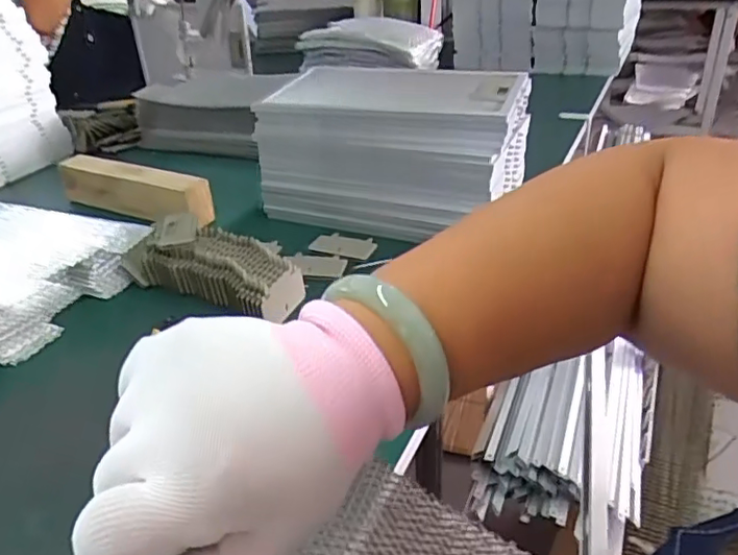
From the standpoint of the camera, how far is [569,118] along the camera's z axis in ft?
4.056

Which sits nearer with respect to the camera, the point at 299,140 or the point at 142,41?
the point at 299,140

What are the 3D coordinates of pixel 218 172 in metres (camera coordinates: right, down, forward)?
(-0.296, -0.206, 1.204)

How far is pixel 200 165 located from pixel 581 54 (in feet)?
3.027

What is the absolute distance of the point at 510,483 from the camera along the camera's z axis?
0.663 meters

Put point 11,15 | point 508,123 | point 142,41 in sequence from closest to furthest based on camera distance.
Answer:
point 508,123 → point 11,15 → point 142,41

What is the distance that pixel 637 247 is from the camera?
11.26 inches

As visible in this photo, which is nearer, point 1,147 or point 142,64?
point 1,147

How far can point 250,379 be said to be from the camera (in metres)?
0.218

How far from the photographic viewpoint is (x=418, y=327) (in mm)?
251

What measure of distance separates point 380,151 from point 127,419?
1.940 feet

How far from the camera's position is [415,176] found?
759 mm

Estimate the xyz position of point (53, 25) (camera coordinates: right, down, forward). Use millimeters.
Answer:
(-798, -637, 1549)

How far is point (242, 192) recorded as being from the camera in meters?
1.216

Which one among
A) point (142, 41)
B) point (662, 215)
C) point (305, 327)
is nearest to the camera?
point (305, 327)

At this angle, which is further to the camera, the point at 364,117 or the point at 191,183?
the point at 191,183

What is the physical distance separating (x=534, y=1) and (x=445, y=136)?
0.889m

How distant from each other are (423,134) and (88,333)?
448 mm

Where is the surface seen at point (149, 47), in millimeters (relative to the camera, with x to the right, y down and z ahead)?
(-475, -497, 1323)

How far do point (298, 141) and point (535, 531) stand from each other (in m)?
0.552

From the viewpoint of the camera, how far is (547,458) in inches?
24.98

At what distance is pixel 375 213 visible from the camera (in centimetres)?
81.7

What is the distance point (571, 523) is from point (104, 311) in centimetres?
56.9
